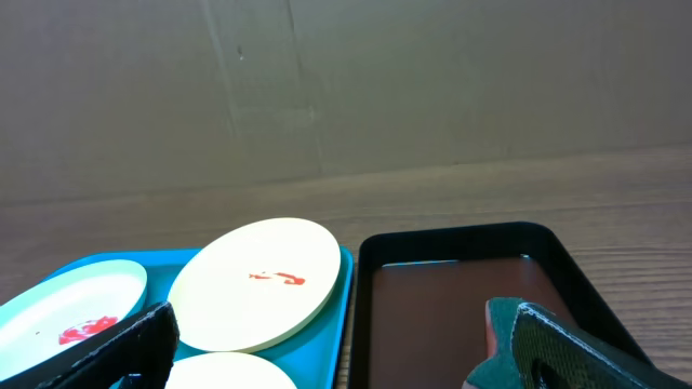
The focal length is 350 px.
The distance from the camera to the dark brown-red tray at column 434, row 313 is 31.6 cm.
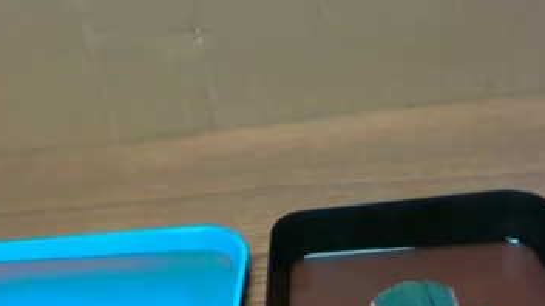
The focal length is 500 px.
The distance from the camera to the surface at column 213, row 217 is 46.8 cm.
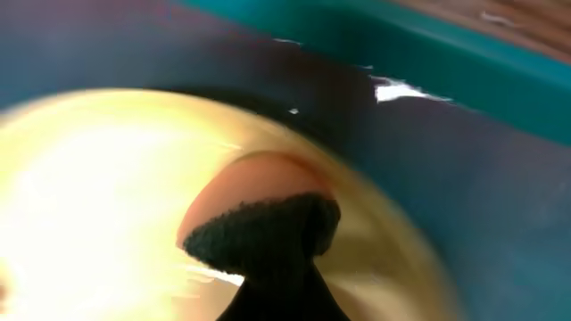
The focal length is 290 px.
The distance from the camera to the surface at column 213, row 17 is 9.2 cm.
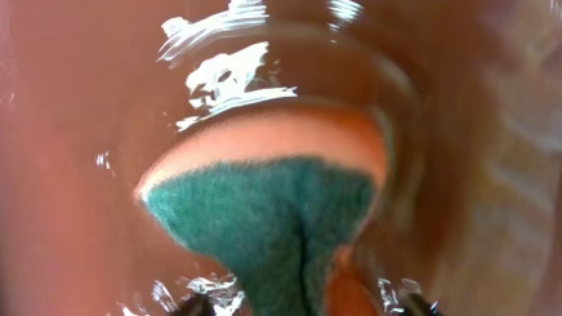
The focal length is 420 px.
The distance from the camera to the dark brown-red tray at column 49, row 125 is 10.5 cm.
